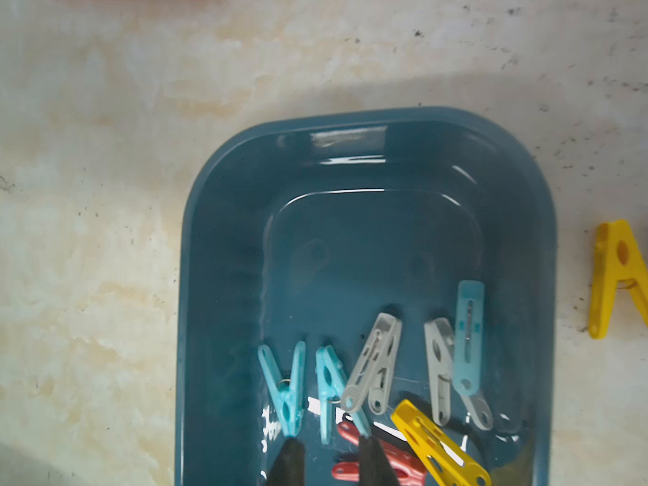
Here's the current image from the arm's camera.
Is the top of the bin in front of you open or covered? Open, with no lid
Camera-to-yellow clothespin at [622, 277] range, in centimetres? I'd estimate 14.8 centimeters.
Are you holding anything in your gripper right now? No clear grasp is visible; the dark gripper tips are over the bin near some clothespins.
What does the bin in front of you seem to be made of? The bin seems to be made of smooth, shiny plastic.
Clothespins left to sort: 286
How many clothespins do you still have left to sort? I have 286 clothespins left to sort.
